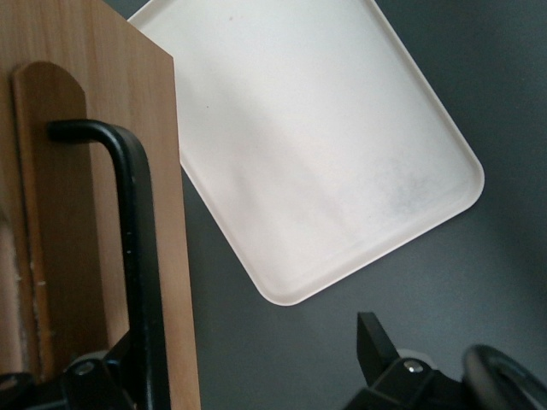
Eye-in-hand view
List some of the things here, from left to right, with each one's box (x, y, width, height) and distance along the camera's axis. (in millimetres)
- wooden box with handle: [0, 0, 200, 409], 122 mm
- white plastic tray: [130, 0, 354, 305], 361 mm

